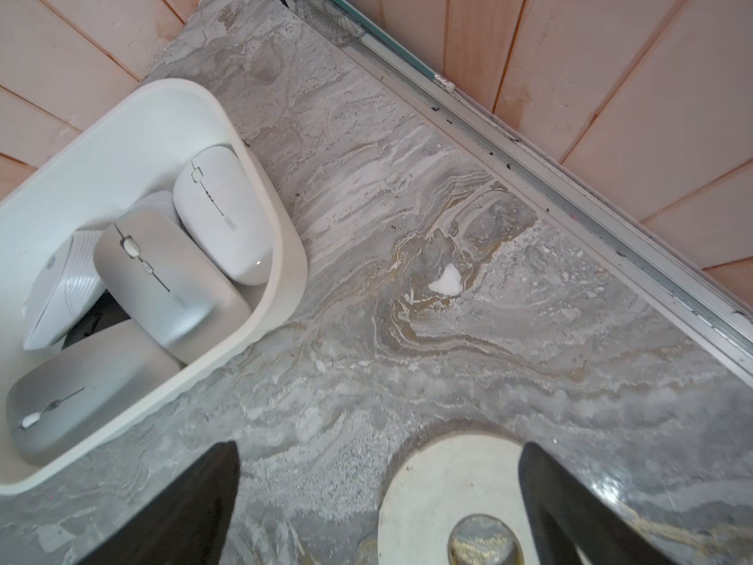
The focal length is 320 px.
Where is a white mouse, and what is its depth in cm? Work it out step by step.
Position in the image: (223, 215)
Edges: (194, 157), (257, 285)
Span in the image = √((257 - 194)² + (285 - 157)²) = 143 px
Actual span ≈ 10.4 cm
Depth = focal length × actual span / span in the image = 320 × 10.4 / 143 = 23.3 cm
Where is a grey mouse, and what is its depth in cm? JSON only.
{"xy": [159, 273], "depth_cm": 20.2}
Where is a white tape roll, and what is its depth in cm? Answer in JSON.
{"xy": [452, 489], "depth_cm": 18.9}
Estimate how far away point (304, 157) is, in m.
0.245
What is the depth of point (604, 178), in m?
0.230
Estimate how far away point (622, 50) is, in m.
0.161
